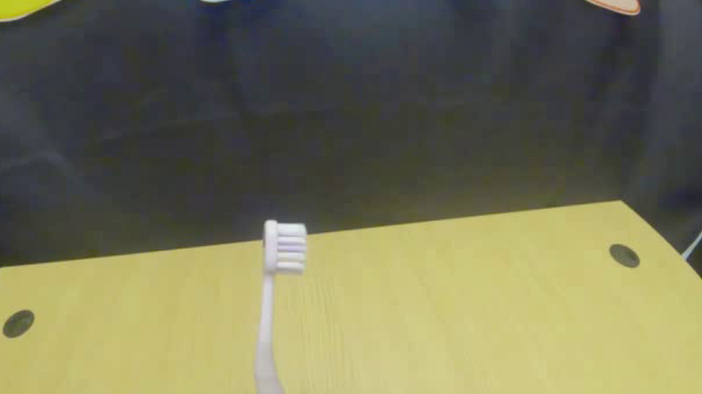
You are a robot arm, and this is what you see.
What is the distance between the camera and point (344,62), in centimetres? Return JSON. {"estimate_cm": 43.1}
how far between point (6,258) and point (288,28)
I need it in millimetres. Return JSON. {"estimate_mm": 687}
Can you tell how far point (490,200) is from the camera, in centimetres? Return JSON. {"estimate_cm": 58.4}
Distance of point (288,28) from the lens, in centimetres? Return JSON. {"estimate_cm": 39.6}
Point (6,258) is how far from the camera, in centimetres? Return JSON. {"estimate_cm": 50.5}
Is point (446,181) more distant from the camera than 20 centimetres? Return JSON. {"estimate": true}
